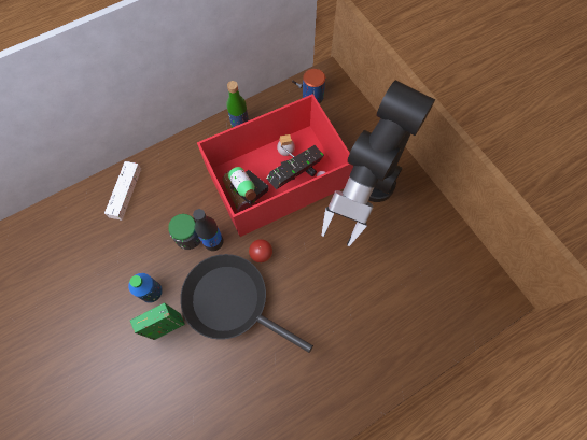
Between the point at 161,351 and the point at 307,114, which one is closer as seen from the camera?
the point at 161,351

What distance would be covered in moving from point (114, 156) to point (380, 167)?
3.521 ft

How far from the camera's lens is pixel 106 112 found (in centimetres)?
146.7

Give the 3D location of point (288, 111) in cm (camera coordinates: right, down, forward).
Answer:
(-1.7, -33.4, 137.4)

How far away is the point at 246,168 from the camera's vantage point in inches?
57.57

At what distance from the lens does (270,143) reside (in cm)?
149.4

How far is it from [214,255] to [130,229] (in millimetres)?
275

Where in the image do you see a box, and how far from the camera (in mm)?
[123, 190], 1397 mm

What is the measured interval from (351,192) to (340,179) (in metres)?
0.25

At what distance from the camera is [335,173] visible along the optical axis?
129.6 cm

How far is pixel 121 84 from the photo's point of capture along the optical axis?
1401 millimetres

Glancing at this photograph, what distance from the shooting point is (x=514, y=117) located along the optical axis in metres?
2.31

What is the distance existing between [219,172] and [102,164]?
1.710 feet

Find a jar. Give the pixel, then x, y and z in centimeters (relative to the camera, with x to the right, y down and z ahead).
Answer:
(184, 231), at (-30.8, 3.3, 128.5)

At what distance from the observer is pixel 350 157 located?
3.572 feet

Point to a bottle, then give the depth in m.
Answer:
[207, 230], 1.223 m

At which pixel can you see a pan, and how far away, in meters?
(227,299), 1.313 meters

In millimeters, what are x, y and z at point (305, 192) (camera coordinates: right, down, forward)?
(35, -82, 1310)

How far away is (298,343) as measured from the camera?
1.21 m

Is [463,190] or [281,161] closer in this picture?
[463,190]

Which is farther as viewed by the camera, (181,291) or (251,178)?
(251,178)
